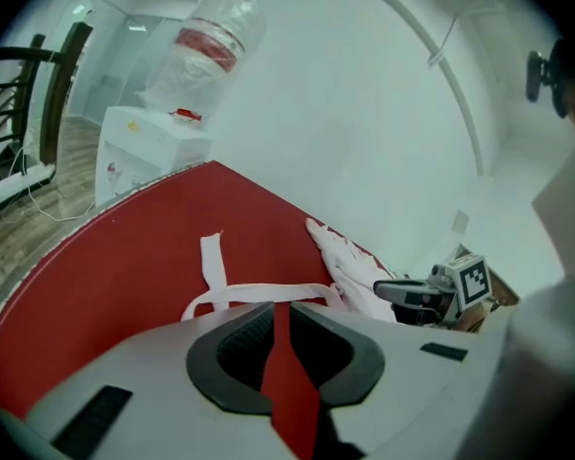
Q1. Tell me if point 416,243 is farther away than point 167,122. (yes/no)
A1. yes

Q2. the depth at point 172,280?
A2. approx. 132mm

Q3. Between point 208,115 and point 172,280, how far is it?
A3. approx. 661mm

Q4. Which is more close to camera, point 422,232 or point 212,223?
A4. point 212,223

Q5. Which sits closer to the camera, point 208,224 or point 208,115, in this frame?
A5. point 208,224

